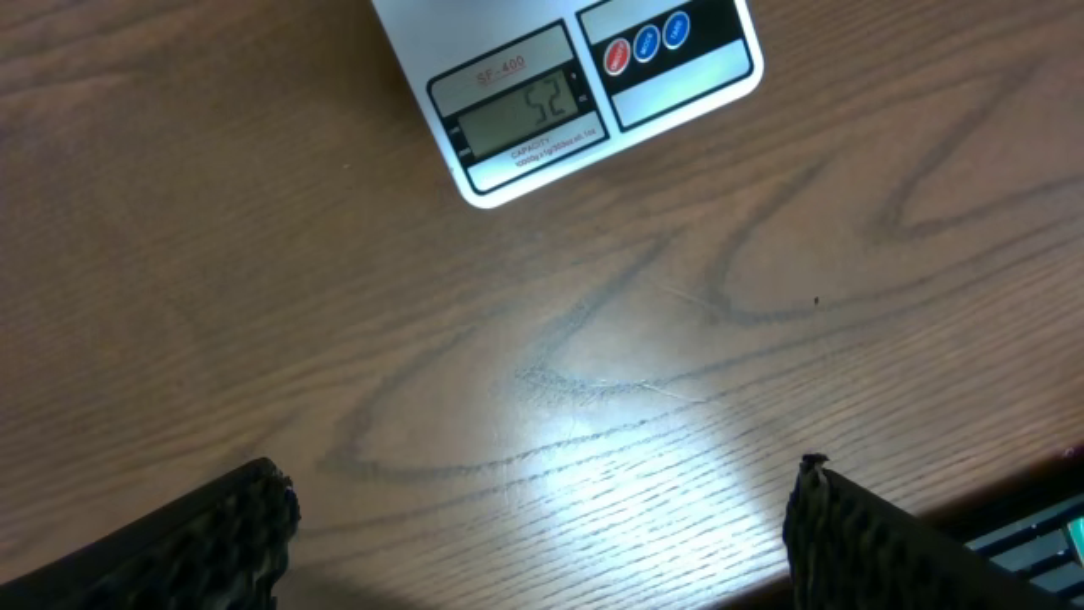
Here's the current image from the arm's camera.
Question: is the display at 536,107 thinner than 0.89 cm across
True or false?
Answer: False

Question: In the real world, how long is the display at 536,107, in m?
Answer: ~0.051 m

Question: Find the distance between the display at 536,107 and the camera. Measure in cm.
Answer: ~24.9 cm

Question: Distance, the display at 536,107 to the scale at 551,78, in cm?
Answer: ~1.4 cm

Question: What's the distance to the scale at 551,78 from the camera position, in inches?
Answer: ~9.7 in

